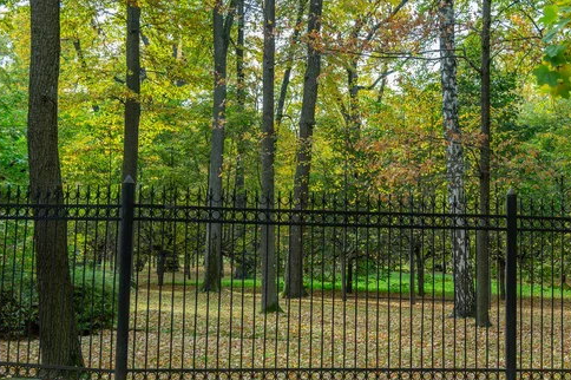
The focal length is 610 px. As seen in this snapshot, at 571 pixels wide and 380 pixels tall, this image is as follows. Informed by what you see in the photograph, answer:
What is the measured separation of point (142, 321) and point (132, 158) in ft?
14.0

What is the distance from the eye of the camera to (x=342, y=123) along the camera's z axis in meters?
25.2

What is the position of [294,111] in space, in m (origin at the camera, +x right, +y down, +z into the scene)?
(0.45, -4.01, 31.05)

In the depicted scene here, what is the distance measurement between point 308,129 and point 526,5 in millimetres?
7889

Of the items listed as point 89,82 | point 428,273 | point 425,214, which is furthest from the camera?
point 428,273

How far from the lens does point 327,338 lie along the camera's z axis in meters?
11.5

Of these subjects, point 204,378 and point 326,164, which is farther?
point 326,164

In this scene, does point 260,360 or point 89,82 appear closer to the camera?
point 260,360

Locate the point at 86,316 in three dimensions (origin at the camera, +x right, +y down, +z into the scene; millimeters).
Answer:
(-3732, 2382, 11512)

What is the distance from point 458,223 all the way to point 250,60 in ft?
38.2

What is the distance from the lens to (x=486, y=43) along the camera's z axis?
1182 centimetres

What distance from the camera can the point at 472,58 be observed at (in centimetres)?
1859

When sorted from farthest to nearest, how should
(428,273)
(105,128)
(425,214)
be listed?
(428,273)
(105,128)
(425,214)

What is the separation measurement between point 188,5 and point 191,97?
10.4 m

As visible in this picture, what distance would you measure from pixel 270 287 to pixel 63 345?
8034mm

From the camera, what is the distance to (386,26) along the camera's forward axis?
12.2 meters

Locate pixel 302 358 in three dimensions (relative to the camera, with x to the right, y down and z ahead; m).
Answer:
(0.27, 2.64, 9.57)

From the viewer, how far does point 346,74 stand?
24206 millimetres

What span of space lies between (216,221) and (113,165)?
1941 cm

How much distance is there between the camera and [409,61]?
63.8 feet

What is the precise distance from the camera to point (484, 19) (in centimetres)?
1167

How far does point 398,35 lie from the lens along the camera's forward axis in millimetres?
12078

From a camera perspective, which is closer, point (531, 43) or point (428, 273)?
point (531, 43)
